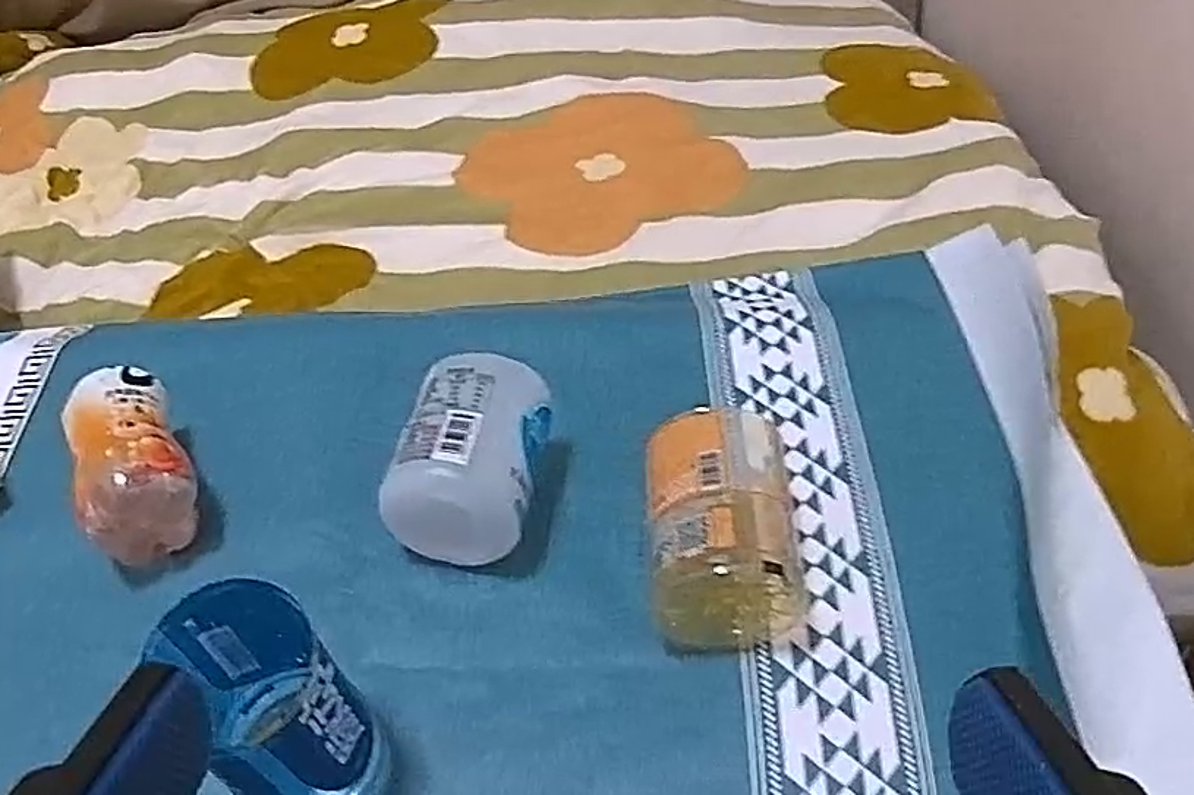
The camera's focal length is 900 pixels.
<question>Sweeping upward from the bottom border of the picture, would the orange cup near (134, 473) be reached before the blue cup near (284, 715)?</question>
<answer>no</answer>
<question>Taking horizontal pixel position as a number rising toward the right, does the white cup near (463, 458) score lower than the yellow-orange cup near (720, 532)?</question>
<answer>yes</answer>
<question>If this photo were mirrored left to right, would the orange cup near (134, 473) end up on the right half?</question>
<answer>yes</answer>
<question>With only rightward moves allowed in the camera's view, which of the white cup near (463, 458) or the yellow-orange cup near (720, 532) should be moved to close the gap between them?</question>
<answer>the white cup</answer>
<question>Viewed upside down, would the blue cup near (284, 715) look higher in the photo than the white cup near (463, 458)?</question>
<answer>yes</answer>
